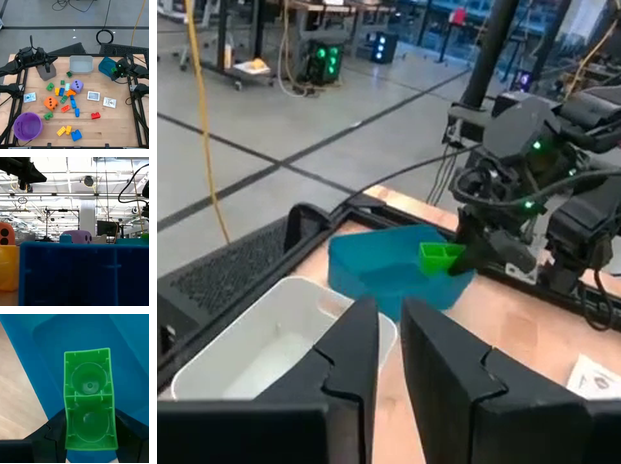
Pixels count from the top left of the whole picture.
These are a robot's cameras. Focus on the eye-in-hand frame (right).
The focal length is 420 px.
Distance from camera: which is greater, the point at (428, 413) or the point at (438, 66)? the point at (438, 66)
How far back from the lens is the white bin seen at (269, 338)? about 1.5 ft
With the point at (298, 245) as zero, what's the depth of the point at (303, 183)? about 7.0 ft
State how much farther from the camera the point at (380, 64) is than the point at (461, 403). about 20.5 ft
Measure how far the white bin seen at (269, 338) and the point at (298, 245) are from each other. about 0.6 ft
